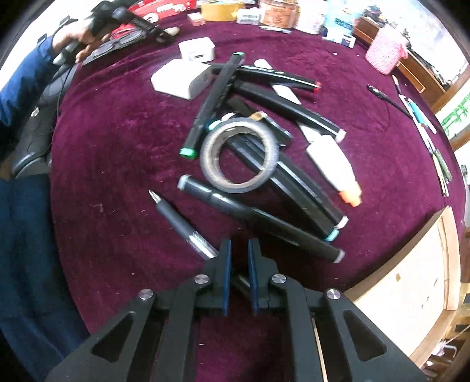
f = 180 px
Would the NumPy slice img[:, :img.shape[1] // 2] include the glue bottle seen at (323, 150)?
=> No
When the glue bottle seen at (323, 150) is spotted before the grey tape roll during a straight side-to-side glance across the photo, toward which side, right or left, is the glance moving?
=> Left
